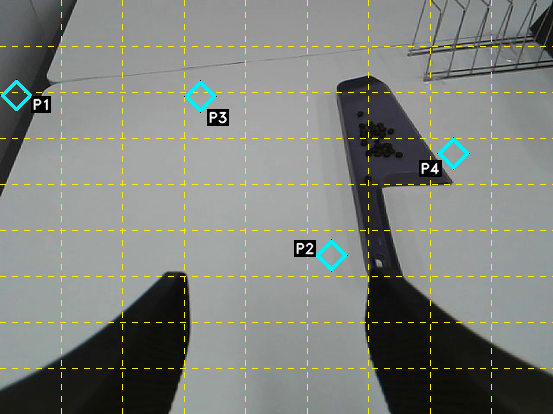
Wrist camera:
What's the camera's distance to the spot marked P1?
69.5 cm
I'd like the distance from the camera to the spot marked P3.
61.4 cm
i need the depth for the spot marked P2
42.2 cm
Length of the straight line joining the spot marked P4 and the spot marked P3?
34.8 cm
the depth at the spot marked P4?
51.7 cm
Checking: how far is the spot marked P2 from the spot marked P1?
58.8 cm
